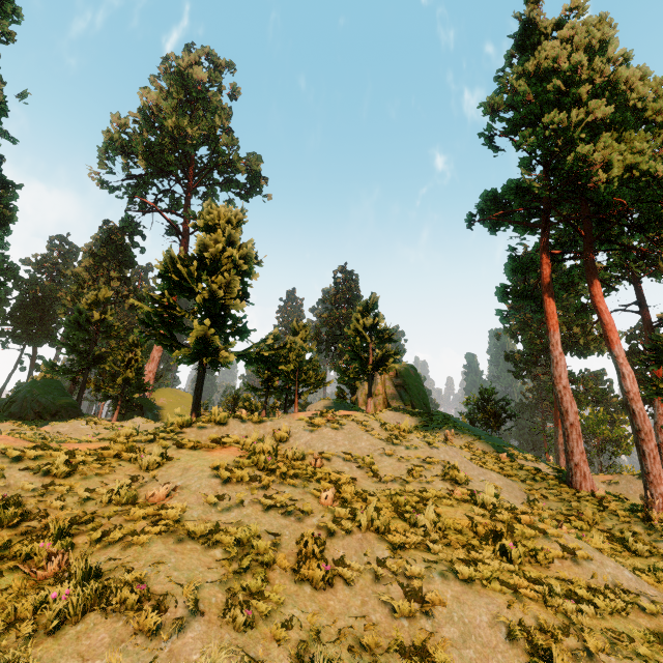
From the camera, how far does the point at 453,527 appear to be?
6859 millimetres

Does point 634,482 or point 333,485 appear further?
point 634,482

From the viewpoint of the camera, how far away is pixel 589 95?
1384 cm

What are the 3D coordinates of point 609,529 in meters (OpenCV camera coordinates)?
(7.77, 5.54, 9.27)

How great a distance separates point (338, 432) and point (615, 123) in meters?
18.3

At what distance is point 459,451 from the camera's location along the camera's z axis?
580 inches

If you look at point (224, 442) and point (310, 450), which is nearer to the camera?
point (224, 442)

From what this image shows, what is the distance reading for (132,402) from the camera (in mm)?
36594

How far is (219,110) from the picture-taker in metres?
52.6

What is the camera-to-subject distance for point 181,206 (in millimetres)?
50438

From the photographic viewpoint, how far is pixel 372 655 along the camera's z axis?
375 cm

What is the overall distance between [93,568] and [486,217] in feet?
69.8

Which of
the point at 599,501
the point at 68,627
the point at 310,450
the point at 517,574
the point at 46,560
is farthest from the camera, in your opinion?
the point at 599,501

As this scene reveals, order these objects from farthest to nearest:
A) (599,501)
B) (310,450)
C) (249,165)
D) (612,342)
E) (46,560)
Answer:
1. (249,165)
2. (612,342)
3. (599,501)
4. (310,450)
5. (46,560)

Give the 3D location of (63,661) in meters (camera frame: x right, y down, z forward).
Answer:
(-2.48, 3.06, 3.07)

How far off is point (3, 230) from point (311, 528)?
141 ft

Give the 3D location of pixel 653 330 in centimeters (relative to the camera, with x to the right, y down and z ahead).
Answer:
(2684, -4, 2766)

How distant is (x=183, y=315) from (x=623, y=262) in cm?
3405

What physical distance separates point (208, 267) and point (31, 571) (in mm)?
11534

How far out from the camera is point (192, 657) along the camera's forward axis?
320cm

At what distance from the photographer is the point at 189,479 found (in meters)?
6.36

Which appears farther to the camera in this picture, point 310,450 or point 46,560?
point 310,450

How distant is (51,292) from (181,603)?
245 feet
